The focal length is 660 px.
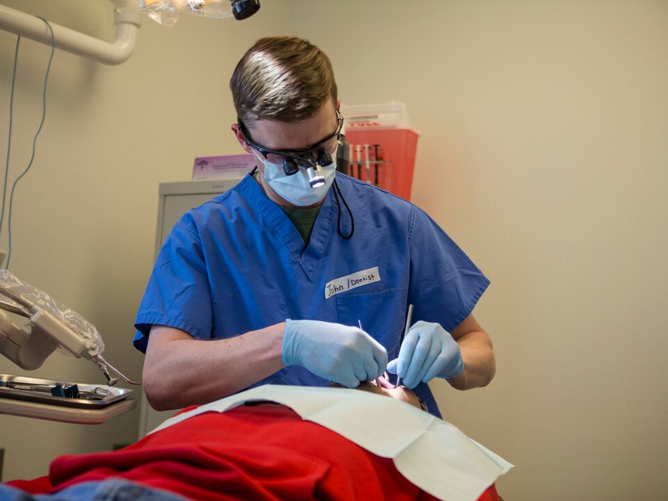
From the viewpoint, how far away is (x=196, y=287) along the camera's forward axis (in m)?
1.44

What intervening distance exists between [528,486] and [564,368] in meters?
0.44

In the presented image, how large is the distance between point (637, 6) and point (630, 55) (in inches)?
6.9

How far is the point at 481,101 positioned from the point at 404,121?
333 millimetres

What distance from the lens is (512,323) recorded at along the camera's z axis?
245 cm

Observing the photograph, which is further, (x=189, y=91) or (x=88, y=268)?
(x=189, y=91)

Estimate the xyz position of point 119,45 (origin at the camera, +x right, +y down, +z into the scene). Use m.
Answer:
(-0.70, -0.67, 2.14)

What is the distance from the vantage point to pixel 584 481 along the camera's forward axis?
2.27 metres

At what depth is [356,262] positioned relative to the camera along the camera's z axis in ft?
5.12

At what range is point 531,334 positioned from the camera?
241cm

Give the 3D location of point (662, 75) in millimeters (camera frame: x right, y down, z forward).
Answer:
(1126, -599, 2254)

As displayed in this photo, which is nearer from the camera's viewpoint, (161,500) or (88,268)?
(161,500)

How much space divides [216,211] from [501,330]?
52.9 inches

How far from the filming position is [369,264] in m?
1.57

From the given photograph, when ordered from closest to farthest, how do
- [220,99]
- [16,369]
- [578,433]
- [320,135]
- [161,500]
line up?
[161,500], [320,135], [16,369], [578,433], [220,99]

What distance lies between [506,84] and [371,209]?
1.16 metres

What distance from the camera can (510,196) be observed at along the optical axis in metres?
2.49

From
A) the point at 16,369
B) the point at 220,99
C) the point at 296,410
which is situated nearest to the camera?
the point at 296,410

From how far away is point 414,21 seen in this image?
9.11 ft

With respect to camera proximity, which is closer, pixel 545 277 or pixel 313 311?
pixel 313 311

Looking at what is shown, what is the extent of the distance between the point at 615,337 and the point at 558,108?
0.85 metres

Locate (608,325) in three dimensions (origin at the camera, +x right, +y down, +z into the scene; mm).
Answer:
(949, 258, 2278)

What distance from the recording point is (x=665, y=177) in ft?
7.28
